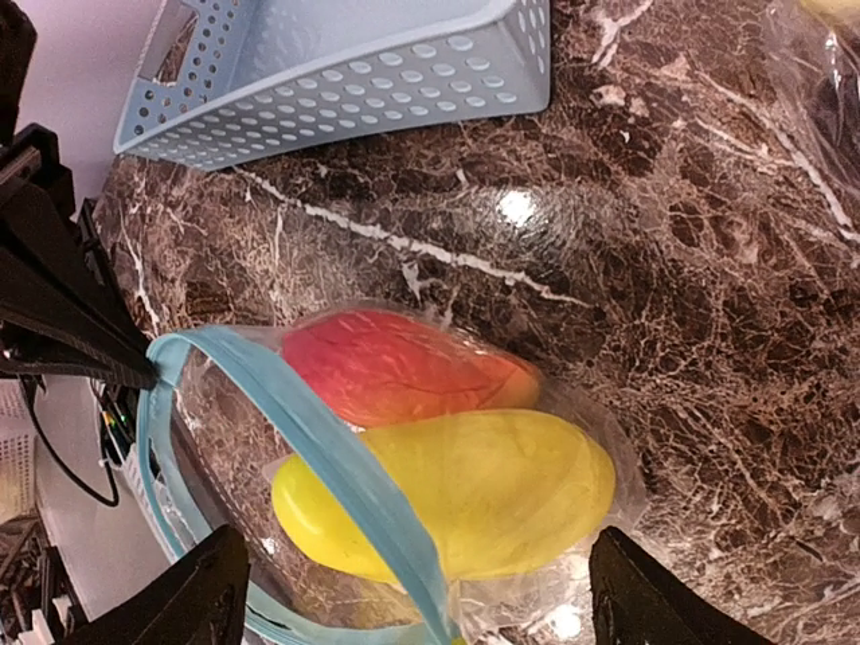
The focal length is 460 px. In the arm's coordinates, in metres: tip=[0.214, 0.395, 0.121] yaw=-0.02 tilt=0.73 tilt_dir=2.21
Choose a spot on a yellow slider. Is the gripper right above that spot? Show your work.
Yellow slider: at (505, 487)
Where the gripper would land: (439, 543)
Gap right in the image ~ 0.007 m
Gap up in the image ~ 0.008 m
Image right, in the arm's axes = (cos(yaw), sin(yaw)) = (cos(-0.02), sin(-0.02)) = (1.000, -0.020)
Image up, in the arm's axes = (-sin(yaw), cos(yaw)) = (0.020, 1.000)
Move = gap right * image right + gap up * image up = 0.007 * (1.000, -0.020) + 0.008 * (0.020, 1.000) = (0.007, 0.008) m
Target = tip + move = (0.214, 0.395) + (0.007, 0.008) = (0.221, 0.403) m
Length of the move = sqrt(0.007**2 + 0.008**2) = 0.011 m
Lined up (within 0.02 m)? 0.011 < 0.02, so yes
